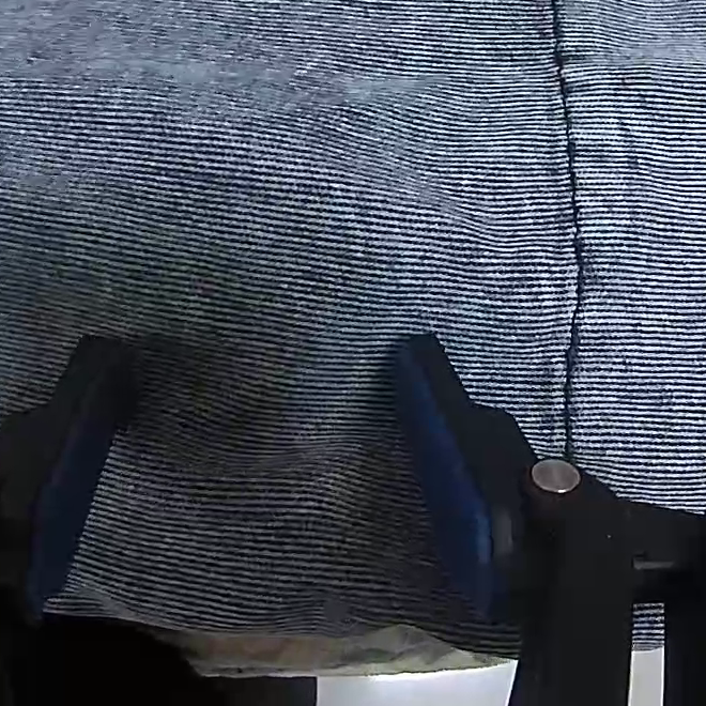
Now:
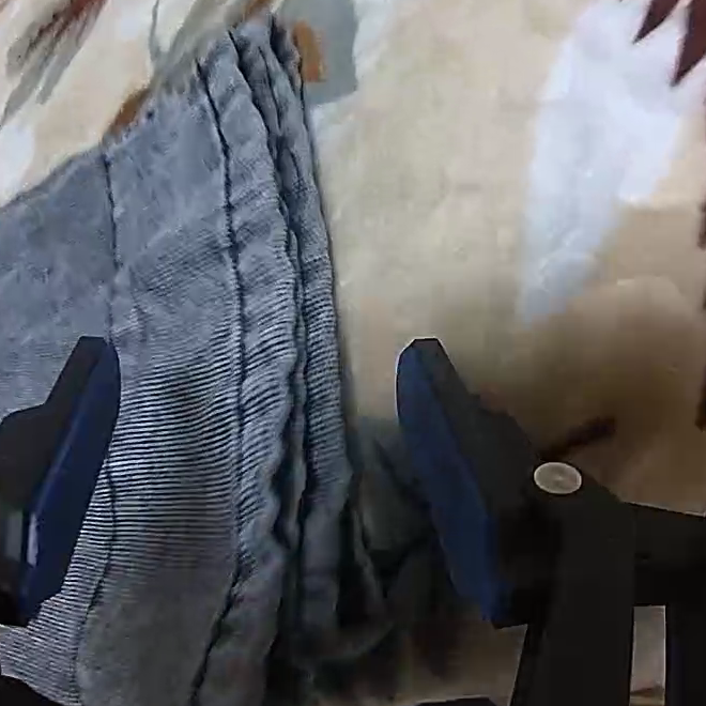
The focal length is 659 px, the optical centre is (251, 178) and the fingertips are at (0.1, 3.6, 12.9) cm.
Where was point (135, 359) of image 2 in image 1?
[619, 184]
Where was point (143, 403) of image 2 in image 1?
[635, 242]
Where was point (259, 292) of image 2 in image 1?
out of view
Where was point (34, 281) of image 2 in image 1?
[347, 10]
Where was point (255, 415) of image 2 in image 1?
out of view
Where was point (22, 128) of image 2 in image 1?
out of view
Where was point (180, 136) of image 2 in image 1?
out of view
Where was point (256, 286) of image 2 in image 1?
out of view
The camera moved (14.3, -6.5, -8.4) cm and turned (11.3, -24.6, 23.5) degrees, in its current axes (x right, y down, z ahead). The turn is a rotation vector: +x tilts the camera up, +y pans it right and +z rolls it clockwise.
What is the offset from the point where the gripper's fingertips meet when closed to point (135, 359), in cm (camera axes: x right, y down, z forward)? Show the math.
Same point in image 1: (619, 184)
Lens distortion: large, but it mostly cancels out here
With the camera's turn undone = (619, 184) rotated by (-11.3, 24.6, -23.5) degrees = (1121, 54)
Parallax in x = 1121 - 135 = 986 px
Pixels from centre = 1121 - 251 = 870 px
Depth = (focal length × move right - pixels from centre × move ahead) / parallax = (659 × 14.3 - 870 × (-8.4)) / 986 = (9423.7 - (-7308)) / 986 = 16731.7 / 986 = 17.0 cm
Right of the camera ≈ -3.1 cm
Down from the camera ≈ 4.8 cm
From the fingertips = (right, down, depth) - fingertips = (-3.1, 4.8, 17.0) - (0.1, 3.6, 12.9) = (-3.2, 1.2, 4.1) cm
Would closing now pinch that exact spot? no
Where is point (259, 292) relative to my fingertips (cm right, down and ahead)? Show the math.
Same point in image 1: out of view, so can't triangulate
Depth by eye ≈ 13.7 cm
Right of the camera = (x - centre x) × depth / focal length = (259 - 251) × 13.7 / 659 = 0.2 cm
Down from the camera = (y - centre y) × depth / focal length = (292 - 178) × 13.7 / 659 = 2.4 cm
From the fingertips = (right, down, depth) - fingertips = (0.2, 2.4, 13.7) - (0.1, 3.6, 12.9) = (0.1, -1.2, 0.8) cm
Would closing now pinch that exact spot? maybe
